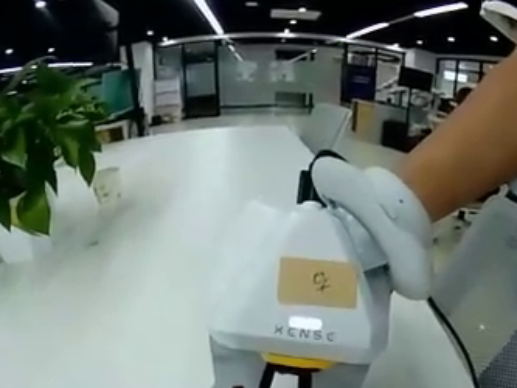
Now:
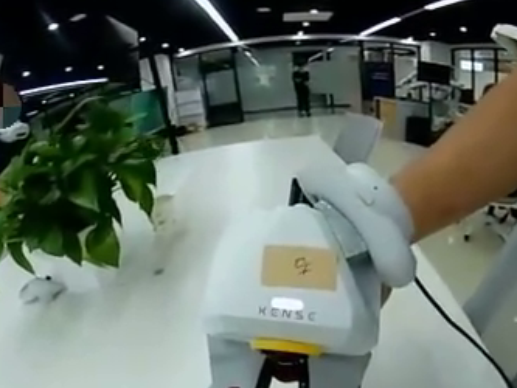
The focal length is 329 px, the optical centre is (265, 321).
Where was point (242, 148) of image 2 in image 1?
[212, 133]
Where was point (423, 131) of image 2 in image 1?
[399, 136]
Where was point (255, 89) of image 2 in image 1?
[235, 83]
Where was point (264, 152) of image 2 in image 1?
[234, 139]
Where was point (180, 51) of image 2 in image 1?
[164, 41]
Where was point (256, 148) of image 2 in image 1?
[227, 134]
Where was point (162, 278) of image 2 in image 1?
[95, 250]
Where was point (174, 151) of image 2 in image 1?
[140, 133]
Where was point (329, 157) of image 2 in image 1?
[299, 147]
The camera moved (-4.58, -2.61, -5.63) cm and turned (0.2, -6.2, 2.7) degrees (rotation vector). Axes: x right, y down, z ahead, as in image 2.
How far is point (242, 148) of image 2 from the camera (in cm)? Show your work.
Match in image 1: (212, 133)
Lens distortion: too large to triangulate
Depth ≈ 139.4 cm
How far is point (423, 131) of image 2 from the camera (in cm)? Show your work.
Match in image 1: (399, 136)
Lens distortion: too large to triangulate
Depth ≈ 384.7 cm
